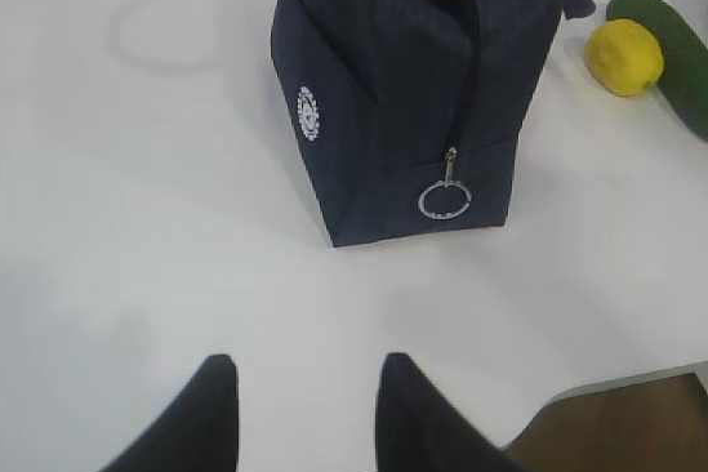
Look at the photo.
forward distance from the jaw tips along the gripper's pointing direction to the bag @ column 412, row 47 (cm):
21.6
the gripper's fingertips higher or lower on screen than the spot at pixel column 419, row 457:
higher
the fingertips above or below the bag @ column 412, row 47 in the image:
below
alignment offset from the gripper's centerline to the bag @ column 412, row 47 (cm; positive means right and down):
(5.2, -4.6)
